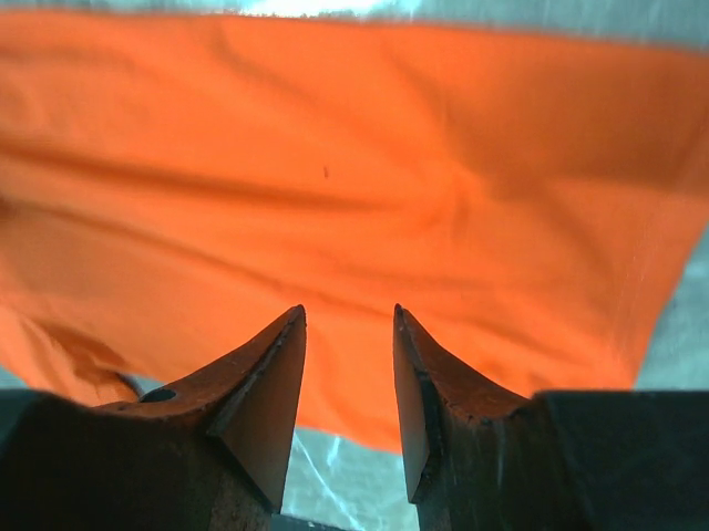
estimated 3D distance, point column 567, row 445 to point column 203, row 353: 328 millimeters
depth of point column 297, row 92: 191 millimeters
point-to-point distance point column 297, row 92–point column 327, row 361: 168 millimeters
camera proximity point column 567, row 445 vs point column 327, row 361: point column 567, row 445
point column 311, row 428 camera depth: 335 millimeters
